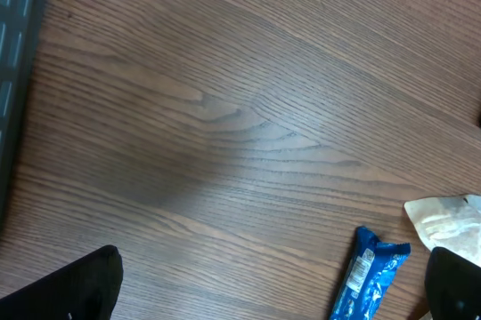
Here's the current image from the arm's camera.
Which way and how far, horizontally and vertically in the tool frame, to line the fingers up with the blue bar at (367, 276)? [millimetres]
105 mm to the right, 176 mm down.
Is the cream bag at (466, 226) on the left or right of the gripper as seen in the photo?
Right.
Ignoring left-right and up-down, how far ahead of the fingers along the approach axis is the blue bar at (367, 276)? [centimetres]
~15.3 cm.
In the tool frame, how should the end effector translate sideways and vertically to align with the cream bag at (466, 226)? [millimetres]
254 mm to the right, 167 mm down.
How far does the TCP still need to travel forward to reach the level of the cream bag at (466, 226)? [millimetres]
~226 mm.
